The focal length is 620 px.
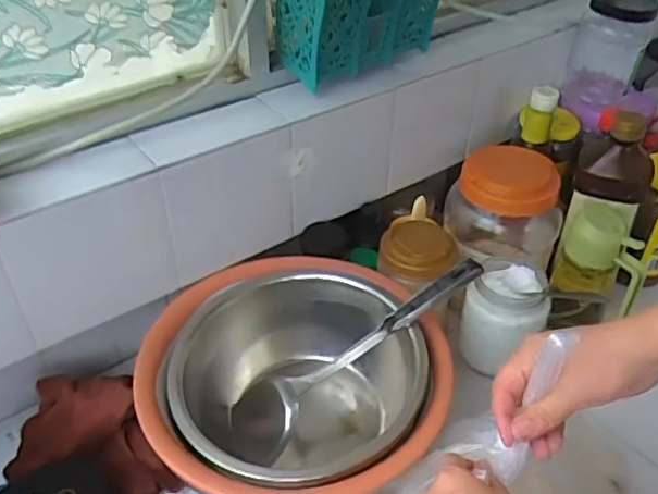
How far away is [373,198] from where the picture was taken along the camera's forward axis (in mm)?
791

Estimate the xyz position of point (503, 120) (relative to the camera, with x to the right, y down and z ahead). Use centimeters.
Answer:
(25.2, -18.3, 90.0)

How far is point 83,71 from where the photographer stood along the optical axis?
1.944ft

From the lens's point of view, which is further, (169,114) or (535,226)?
(535,226)

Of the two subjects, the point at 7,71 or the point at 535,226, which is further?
the point at 535,226

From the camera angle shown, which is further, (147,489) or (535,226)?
(535,226)

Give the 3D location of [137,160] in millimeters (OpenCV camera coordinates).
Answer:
(-180, -81, 589)

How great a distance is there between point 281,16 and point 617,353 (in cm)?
47.4

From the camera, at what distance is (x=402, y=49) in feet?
2.43

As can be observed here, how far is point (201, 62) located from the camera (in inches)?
26.38

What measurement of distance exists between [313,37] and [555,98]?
335 millimetres

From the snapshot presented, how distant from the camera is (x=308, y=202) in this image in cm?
72.7

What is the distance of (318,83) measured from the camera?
68.8cm

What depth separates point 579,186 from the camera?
0.74 meters

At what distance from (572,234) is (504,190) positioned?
0.09 metres

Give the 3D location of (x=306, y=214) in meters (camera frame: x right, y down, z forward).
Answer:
(-0.027, -0.038, 0.737)

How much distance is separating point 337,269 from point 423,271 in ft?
0.32

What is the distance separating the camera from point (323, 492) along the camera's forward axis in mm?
497

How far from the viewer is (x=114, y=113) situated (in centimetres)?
61.6

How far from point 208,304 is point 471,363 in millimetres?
318

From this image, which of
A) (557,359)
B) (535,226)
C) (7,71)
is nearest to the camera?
(557,359)

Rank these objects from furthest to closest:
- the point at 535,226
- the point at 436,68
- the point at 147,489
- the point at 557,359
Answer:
the point at 535,226, the point at 436,68, the point at 147,489, the point at 557,359

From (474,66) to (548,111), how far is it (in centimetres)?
11.1
